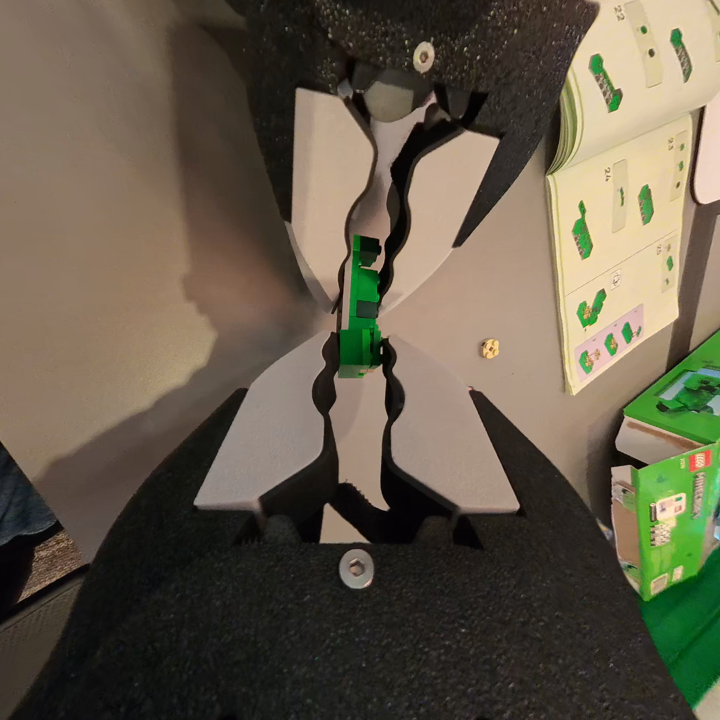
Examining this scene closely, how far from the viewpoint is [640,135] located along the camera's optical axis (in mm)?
245

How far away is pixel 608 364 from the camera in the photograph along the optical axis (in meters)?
0.308

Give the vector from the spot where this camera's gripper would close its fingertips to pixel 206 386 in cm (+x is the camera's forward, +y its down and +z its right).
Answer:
(2.3, 2.4, -8.5)

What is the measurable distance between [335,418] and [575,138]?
240 millimetres

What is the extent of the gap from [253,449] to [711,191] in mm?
483

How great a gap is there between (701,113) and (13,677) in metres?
0.707

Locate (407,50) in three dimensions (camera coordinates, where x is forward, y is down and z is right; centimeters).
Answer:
(7.9, -8.2, 1.2)

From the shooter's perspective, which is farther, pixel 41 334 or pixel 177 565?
pixel 41 334

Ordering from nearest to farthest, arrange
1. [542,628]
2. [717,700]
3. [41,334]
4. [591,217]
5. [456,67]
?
[542,628] < [456,67] < [41,334] < [591,217] < [717,700]

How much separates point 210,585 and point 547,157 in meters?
0.295

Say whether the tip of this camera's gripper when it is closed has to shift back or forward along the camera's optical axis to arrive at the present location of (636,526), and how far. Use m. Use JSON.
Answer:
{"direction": "forward", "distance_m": 0.172}

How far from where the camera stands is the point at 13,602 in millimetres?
304

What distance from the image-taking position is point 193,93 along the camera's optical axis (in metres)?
0.133

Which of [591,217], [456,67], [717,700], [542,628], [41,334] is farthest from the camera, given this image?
[717,700]

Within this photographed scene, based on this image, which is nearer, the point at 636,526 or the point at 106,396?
the point at 106,396

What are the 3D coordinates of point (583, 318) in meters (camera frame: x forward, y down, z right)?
(0.276, -0.038, 0.205)

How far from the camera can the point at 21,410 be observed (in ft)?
0.449

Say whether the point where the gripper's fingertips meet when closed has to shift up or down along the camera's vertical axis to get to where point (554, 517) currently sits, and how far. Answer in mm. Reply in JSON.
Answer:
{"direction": "down", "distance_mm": 41}

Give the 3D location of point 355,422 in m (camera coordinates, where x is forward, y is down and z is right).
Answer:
(0.210, 0.044, -0.003)

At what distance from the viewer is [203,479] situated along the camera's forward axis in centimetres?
6.7

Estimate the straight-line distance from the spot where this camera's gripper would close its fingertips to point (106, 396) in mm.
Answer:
128

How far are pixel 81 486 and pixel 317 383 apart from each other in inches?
5.98

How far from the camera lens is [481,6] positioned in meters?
0.075

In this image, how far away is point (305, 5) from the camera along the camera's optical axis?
75 mm

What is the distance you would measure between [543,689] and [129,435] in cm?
18.6

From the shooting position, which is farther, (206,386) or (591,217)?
(591,217)

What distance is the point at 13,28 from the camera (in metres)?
0.109
